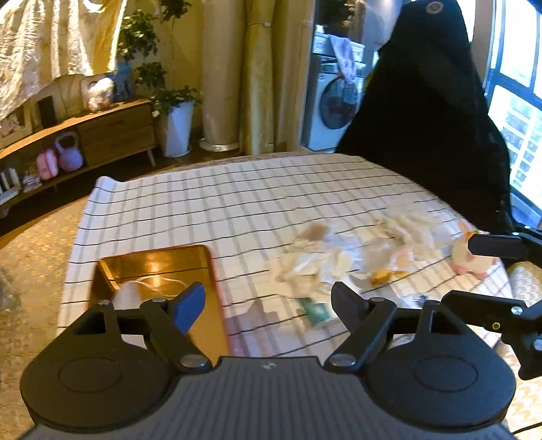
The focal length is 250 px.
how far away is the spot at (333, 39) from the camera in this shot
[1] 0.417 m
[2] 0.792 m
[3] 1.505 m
3
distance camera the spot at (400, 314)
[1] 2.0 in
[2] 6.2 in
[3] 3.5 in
3
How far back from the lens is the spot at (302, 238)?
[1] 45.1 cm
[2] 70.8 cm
1
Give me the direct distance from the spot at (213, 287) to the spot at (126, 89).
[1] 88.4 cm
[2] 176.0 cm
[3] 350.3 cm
2
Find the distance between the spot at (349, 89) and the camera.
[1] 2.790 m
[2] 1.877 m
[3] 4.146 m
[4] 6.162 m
2
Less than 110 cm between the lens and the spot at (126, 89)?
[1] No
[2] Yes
1
